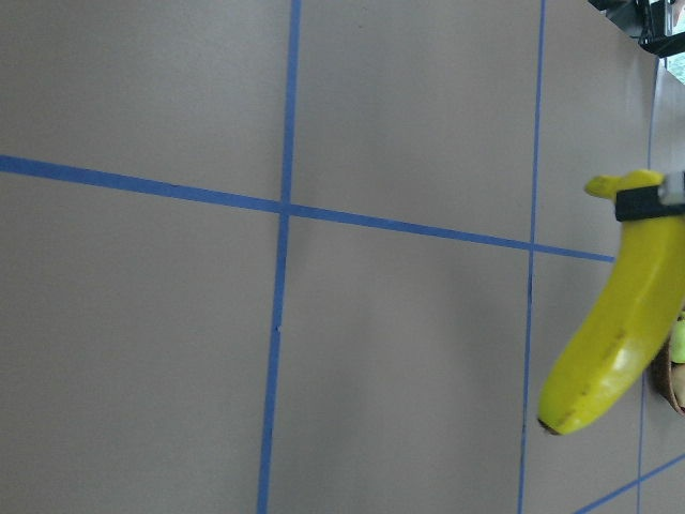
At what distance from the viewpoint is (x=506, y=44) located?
2.122 ft

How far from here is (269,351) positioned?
0.41m

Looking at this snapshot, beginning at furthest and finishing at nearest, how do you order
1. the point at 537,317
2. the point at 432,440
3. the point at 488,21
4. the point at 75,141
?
the point at 537,317
the point at 488,21
the point at 432,440
the point at 75,141

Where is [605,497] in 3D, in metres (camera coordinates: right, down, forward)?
(0.414, 0.376, 0.779)

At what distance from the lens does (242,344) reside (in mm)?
400

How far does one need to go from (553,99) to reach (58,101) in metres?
0.64

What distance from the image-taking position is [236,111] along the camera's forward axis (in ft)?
1.32

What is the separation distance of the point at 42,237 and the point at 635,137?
95.8 cm

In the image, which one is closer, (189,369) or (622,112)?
(189,369)

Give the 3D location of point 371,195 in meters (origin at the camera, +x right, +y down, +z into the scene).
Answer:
(0.029, -0.063, 0.489)

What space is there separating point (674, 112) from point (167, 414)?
1.09 metres

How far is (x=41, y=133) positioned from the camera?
311 millimetres

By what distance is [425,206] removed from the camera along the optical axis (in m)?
0.54

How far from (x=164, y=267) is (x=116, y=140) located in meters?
0.09

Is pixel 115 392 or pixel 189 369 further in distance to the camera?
pixel 189 369

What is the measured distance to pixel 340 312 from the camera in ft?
1.52

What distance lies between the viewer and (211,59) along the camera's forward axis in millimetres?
390
